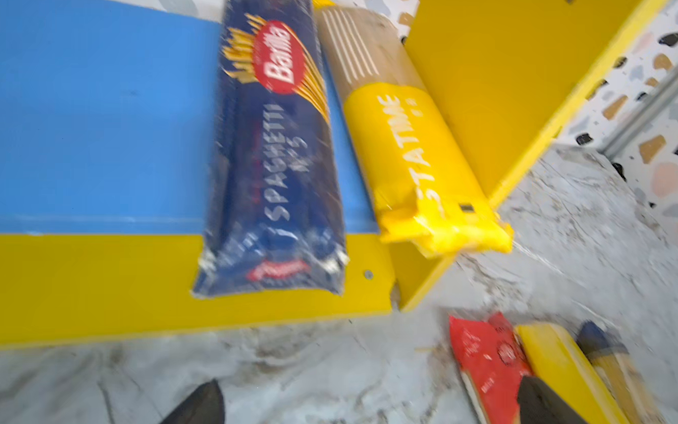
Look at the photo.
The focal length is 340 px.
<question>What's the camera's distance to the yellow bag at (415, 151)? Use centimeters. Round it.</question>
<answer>20 centimeters</answer>
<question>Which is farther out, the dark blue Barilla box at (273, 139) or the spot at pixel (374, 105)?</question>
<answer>The spot at pixel (374, 105)</answer>
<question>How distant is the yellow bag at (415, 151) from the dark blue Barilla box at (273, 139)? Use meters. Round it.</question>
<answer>0.08 meters</answer>
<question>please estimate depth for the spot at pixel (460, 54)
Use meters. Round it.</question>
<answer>0.24 meters</answer>
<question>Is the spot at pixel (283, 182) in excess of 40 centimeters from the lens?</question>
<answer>No</answer>
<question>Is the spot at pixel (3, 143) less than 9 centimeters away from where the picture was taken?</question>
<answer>No</answer>
